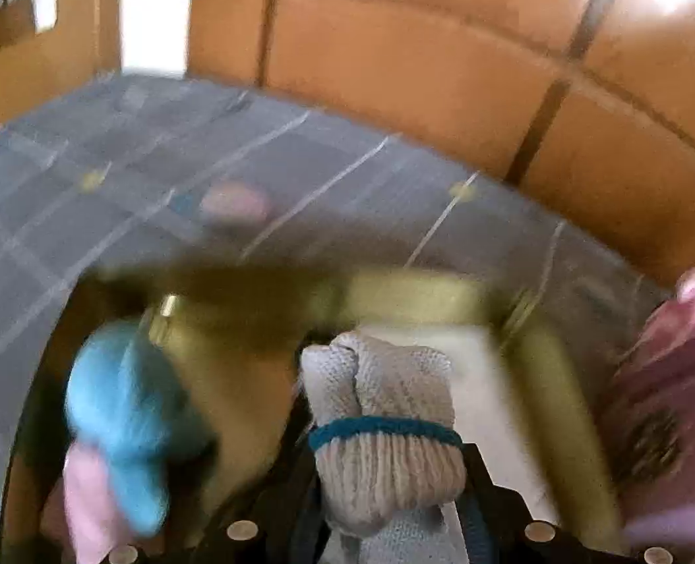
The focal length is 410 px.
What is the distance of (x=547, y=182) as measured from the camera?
40.3 centimetres

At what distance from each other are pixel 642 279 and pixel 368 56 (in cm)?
41.5

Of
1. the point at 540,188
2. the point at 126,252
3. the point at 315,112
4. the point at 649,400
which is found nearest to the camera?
the point at 649,400

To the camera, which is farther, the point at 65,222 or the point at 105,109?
the point at 105,109

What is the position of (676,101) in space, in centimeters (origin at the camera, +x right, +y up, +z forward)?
(31.0, 19.8, 27.1)

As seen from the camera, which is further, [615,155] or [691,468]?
[615,155]

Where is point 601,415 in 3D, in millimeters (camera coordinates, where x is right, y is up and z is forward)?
(173, -86, 225)

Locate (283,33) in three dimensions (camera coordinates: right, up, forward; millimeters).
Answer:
(-91, 335, 462)

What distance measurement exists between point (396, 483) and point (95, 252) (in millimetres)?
330

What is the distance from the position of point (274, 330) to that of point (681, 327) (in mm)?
266

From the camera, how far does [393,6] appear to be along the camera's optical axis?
378mm

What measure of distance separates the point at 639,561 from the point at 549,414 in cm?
16.1

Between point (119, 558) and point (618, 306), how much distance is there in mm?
425

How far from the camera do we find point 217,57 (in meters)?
0.537

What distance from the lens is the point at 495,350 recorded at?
0.250 meters

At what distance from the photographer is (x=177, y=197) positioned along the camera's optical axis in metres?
0.369

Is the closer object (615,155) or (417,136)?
(615,155)

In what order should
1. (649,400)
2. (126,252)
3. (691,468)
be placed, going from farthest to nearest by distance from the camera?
(126,252), (649,400), (691,468)

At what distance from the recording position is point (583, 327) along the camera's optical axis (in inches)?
12.06

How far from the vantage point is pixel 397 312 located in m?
0.241

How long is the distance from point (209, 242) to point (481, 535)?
1.000 ft

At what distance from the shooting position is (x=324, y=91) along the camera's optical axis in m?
0.488

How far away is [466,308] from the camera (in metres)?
0.249
